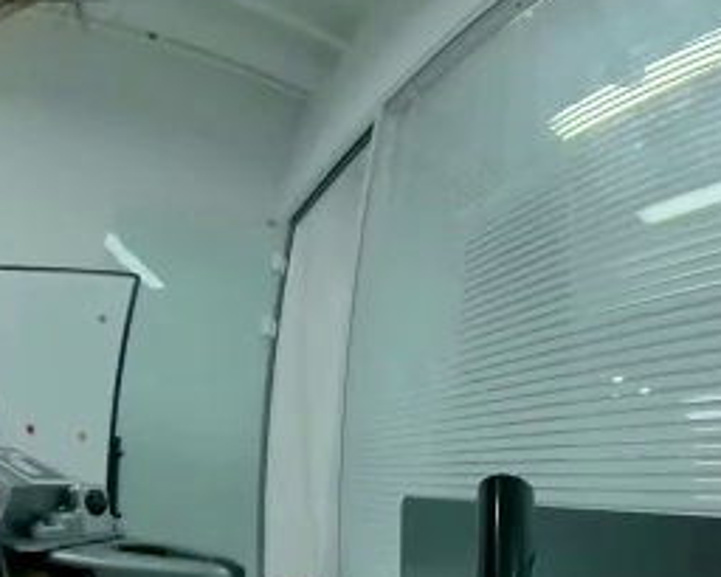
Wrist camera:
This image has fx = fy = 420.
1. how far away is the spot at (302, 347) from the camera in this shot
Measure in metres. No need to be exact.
1.9 metres
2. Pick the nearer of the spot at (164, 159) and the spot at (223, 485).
the spot at (223, 485)
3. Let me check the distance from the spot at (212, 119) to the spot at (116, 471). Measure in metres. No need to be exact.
1.9 metres
